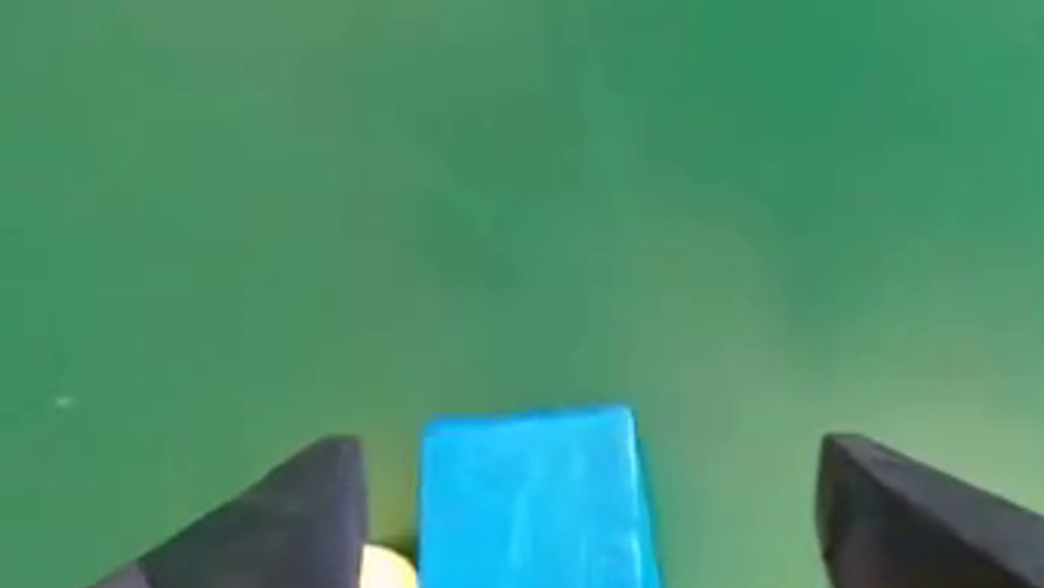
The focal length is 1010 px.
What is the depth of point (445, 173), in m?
0.134
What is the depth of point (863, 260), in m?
0.129
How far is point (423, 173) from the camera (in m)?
0.135
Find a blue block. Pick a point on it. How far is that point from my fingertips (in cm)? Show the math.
Where the fingertips would meet: pixel (607, 479), depth ≈ 10.9 cm
Blue block: pixel (540, 574), depth ≈ 13.1 cm
Forward = object depth - fingertip depth = 13.1 - 10.9 = 2.2 cm
Right of the fingertips ≈ -0.7 cm
Down from the fingertips ≈ 1.6 cm
Straight-line distance = √(forward² + right² + down²) = √(2.2² + (-0.7)² + 1.6²) = 2.8 cm
